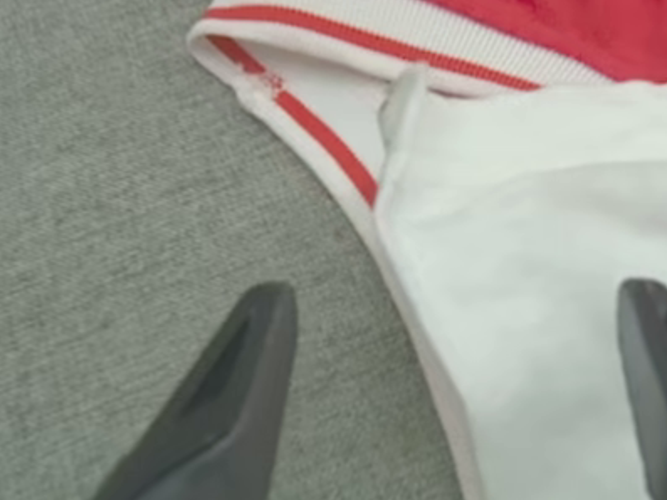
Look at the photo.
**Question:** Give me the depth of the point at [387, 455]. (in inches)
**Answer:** 5.0in

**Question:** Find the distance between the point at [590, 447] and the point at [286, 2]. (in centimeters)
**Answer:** 9.7cm

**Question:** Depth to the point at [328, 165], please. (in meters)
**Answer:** 0.151m

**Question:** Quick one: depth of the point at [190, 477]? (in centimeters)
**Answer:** 7.8cm

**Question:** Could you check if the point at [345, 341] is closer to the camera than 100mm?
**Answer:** no

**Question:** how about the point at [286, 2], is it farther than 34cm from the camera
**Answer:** no

